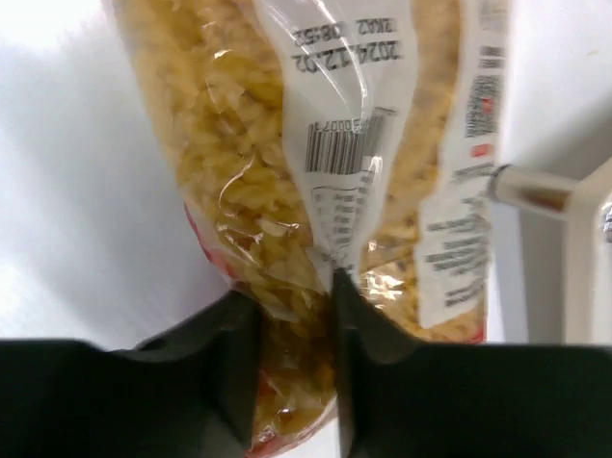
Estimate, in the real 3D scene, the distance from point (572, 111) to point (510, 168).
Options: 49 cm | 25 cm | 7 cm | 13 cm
7 cm

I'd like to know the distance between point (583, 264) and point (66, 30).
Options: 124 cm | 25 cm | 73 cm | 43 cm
25 cm

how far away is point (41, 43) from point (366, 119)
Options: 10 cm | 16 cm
10 cm

